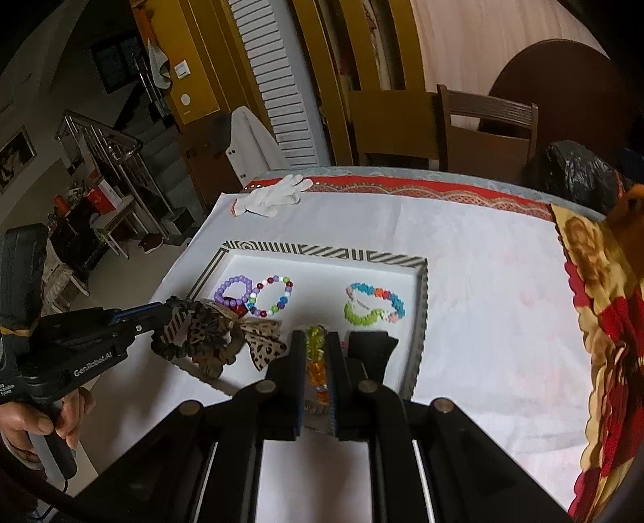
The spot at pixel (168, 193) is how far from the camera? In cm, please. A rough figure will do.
207 centimetres
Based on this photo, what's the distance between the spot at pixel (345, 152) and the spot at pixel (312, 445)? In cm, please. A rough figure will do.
109 centimetres
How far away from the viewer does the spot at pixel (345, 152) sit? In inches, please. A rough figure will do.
40 inches
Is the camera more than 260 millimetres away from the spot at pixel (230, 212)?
yes
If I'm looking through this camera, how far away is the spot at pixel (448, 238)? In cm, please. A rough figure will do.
35 centimetres
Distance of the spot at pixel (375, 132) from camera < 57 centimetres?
no
